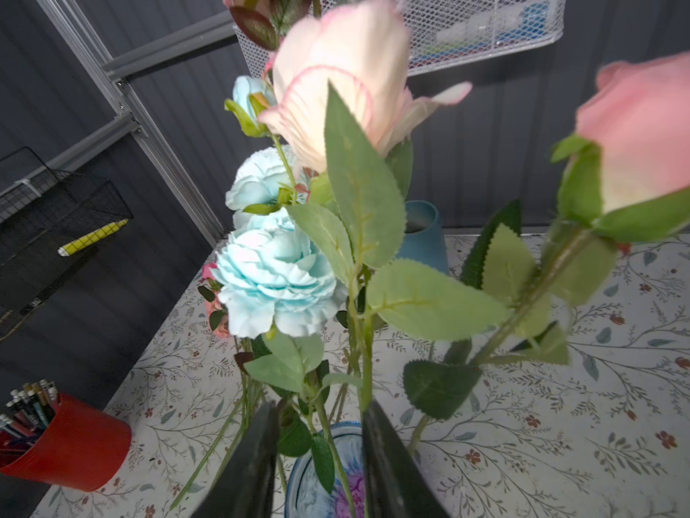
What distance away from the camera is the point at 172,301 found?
79.1 cm

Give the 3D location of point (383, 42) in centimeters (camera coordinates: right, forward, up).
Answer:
(1.4, 10.6, 7.4)

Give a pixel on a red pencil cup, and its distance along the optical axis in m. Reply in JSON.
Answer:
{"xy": [69, 443], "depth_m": 0.417}

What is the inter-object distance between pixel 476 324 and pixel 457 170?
56.1 cm

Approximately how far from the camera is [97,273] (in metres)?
0.61

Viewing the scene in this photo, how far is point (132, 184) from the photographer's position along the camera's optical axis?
2.212 feet

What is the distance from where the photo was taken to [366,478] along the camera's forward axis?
89 millimetres

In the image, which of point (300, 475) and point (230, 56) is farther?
point (230, 56)

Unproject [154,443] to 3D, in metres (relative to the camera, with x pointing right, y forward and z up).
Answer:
(-0.345, 0.503, -0.313)

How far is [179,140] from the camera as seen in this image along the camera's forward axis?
705 mm

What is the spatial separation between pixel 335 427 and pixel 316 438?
0.134 feet

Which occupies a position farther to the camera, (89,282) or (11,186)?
(89,282)

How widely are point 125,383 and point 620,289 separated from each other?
0.94m

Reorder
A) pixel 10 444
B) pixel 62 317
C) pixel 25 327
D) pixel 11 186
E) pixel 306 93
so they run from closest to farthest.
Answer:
pixel 306 93, pixel 10 444, pixel 11 186, pixel 25 327, pixel 62 317

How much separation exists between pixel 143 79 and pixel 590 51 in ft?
2.68

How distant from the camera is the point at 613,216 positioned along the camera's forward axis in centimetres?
10.5

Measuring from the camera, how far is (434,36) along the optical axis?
39.2 cm

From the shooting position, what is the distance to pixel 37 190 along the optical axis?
0.49 meters
